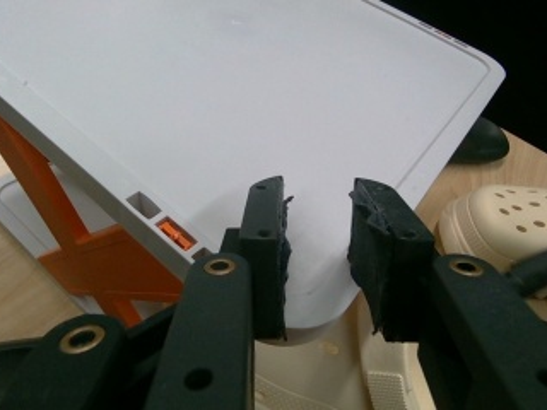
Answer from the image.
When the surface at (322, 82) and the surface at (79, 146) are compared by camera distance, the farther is the surface at (322, 82).
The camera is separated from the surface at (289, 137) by 14.5 cm.
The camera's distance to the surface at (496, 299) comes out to 6.0 cm.
